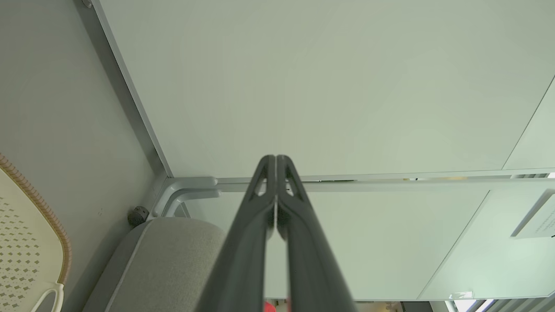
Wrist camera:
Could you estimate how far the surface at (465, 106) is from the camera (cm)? Approximately 71.1 centimeters.
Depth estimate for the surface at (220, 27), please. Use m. It's roughly 0.589 meters from the lens.
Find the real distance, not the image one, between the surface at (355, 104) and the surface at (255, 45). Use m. Looks like 0.313 meters.
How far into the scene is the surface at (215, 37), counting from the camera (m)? Estimated at 0.603 meters.
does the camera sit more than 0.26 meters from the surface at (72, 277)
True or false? true
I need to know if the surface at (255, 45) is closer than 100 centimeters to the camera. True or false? true
